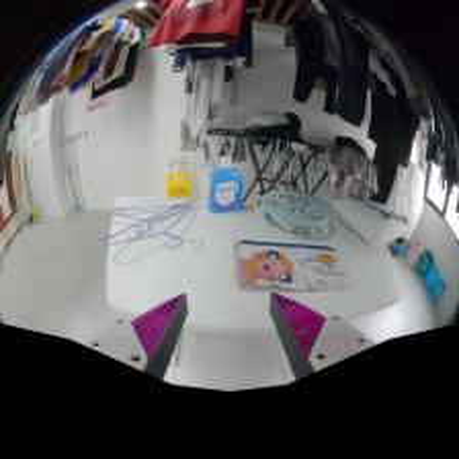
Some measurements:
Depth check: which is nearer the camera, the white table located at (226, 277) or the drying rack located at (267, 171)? Pretty sure it's the white table.
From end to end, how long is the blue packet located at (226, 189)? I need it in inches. I'd guess 8.6 in.
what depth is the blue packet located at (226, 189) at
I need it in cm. Looks like 70.7 cm.
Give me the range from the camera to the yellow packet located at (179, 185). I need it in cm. Its depth is about 162.1 cm.
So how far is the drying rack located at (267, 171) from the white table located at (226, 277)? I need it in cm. It's about 153.2 cm.
